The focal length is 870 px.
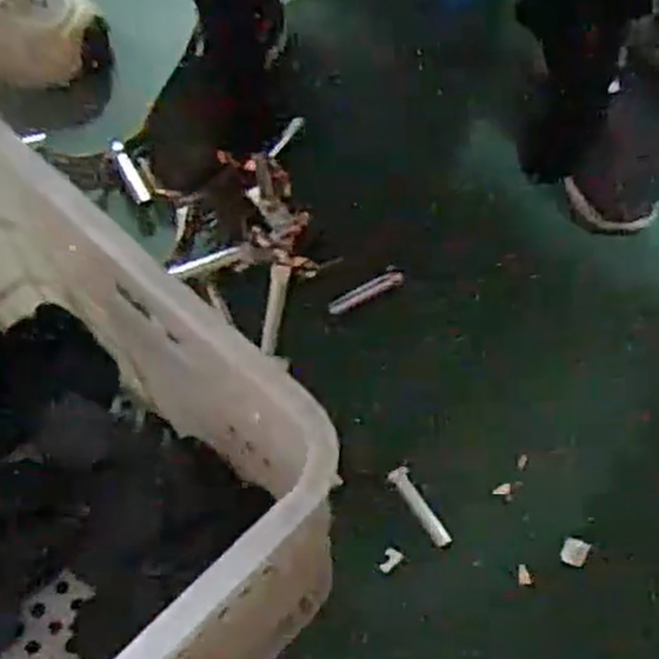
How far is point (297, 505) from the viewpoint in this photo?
0.418m

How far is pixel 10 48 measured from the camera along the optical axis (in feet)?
3.106

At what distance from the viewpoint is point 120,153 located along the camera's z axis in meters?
0.888

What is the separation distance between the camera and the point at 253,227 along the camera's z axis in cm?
80.8

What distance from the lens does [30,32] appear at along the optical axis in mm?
921

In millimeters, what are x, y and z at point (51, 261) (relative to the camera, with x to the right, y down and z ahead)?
(-207, -49, 662)

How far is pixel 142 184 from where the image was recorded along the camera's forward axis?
865mm

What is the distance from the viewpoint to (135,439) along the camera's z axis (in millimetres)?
724

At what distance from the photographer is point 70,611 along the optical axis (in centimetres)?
67.3

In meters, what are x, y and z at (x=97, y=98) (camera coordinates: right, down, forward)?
(-0.243, -0.240, 0.942)

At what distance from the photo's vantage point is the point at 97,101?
3.091ft

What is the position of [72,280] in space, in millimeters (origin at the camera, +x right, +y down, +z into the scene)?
(-197, -36, 679)
